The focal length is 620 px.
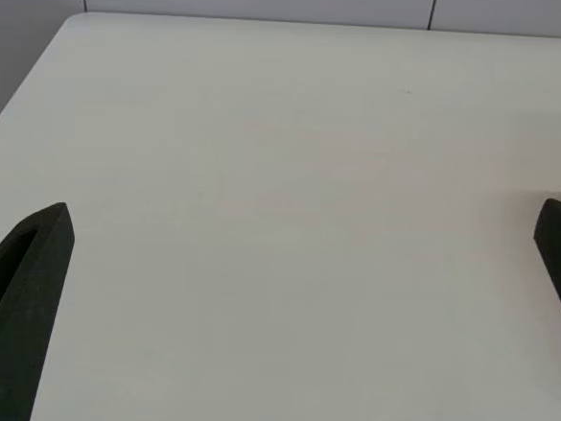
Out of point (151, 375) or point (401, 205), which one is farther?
point (401, 205)

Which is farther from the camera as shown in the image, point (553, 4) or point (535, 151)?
point (553, 4)

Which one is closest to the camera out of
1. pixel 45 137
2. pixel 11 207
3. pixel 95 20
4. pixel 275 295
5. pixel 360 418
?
pixel 360 418

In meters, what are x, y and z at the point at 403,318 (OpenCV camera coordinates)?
(0.078, 0.069, 0.392)

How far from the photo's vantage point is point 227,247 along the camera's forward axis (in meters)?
0.427

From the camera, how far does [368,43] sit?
2.274 ft

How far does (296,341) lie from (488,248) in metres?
0.169

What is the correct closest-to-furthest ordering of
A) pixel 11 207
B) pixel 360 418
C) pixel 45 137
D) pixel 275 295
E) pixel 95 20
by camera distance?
pixel 360 418
pixel 275 295
pixel 11 207
pixel 45 137
pixel 95 20

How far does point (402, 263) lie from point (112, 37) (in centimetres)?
41.3

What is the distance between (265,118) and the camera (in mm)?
559

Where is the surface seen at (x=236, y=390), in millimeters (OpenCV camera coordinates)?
(-25, 101, 340)

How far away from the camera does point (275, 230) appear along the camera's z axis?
446 millimetres

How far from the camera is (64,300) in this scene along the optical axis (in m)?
0.378

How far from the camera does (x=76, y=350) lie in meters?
0.352

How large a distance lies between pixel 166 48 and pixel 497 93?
0.338 meters

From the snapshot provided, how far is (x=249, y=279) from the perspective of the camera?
40.6 centimetres

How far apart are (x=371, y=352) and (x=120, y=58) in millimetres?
413

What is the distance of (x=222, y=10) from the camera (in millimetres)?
715

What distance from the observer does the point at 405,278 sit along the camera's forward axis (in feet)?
1.375

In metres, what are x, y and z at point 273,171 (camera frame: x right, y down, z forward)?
(-0.006, -0.031, 0.499)

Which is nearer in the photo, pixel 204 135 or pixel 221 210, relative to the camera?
pixel 221 210

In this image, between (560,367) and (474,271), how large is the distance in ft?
0.283
